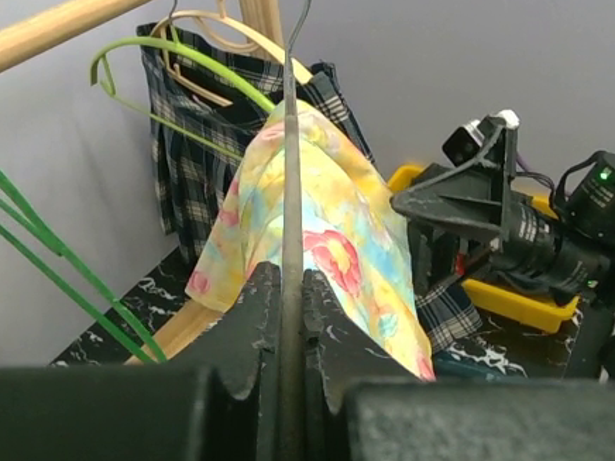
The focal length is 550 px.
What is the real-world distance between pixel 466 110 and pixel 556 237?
0.529 meters

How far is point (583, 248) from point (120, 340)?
26.08 inches

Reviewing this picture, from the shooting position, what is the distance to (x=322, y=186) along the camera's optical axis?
33.6 centimetres

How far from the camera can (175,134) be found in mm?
793

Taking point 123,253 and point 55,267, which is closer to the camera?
point 55,267

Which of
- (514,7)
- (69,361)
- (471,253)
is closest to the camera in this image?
(471,253)

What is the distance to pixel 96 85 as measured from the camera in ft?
2.670

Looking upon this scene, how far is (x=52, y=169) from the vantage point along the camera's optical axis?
0.796 meters

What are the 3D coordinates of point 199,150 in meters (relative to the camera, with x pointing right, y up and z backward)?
(-0.152, 0.114, -0.769)

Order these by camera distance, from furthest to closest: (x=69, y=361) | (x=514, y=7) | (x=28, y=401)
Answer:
(x=69, y=361), (x=514, y=7), (x=28, y=401)

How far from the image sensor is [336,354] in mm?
86

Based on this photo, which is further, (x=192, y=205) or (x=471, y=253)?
(x=192, y=205)

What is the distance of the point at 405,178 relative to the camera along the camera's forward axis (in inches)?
41.87

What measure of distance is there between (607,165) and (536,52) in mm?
452

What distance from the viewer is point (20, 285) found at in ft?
2.660

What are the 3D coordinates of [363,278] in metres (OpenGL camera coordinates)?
(0.030, -0.025, -0.296)

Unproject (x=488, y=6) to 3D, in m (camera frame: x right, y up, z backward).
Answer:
(0.272, 0.337, -0.809)

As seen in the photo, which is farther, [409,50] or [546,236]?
[409,50]

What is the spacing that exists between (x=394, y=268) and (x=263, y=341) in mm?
294

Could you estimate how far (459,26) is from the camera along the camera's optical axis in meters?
0.851

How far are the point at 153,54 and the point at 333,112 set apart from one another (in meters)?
0.334

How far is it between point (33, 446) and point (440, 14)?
3.046 ft

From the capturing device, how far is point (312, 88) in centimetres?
50.9
